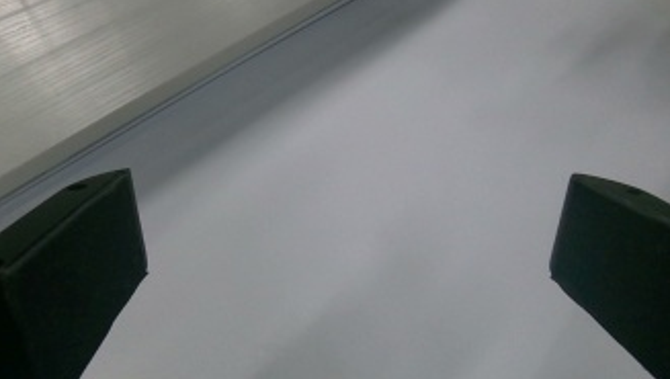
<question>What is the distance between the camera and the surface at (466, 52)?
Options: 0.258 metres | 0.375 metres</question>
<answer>0.258 metres</answer>
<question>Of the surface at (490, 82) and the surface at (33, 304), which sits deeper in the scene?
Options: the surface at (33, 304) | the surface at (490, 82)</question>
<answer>the surface at (490, 82)</answer>
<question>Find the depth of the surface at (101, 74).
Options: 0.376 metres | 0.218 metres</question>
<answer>0.218 metres</answer>
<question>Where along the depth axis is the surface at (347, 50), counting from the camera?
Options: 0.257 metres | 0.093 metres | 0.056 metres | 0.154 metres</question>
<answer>0.257 metres</answer>
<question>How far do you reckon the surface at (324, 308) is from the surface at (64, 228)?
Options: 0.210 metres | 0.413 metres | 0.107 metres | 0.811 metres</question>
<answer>0.107 metres</answer>
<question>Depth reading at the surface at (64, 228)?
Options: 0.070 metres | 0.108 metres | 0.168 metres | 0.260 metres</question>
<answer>0.070 metres</answer>
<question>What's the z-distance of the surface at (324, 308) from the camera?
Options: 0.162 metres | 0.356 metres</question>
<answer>0.162 metres</answer>
